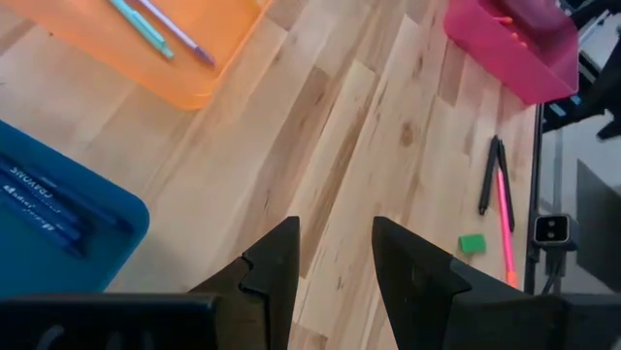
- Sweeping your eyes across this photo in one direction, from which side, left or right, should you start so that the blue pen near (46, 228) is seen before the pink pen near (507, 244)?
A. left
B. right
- A
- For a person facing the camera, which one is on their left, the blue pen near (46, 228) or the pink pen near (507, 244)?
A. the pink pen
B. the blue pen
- A
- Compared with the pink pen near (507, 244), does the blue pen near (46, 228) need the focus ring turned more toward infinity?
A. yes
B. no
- B
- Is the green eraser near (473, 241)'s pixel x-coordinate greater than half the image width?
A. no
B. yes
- B
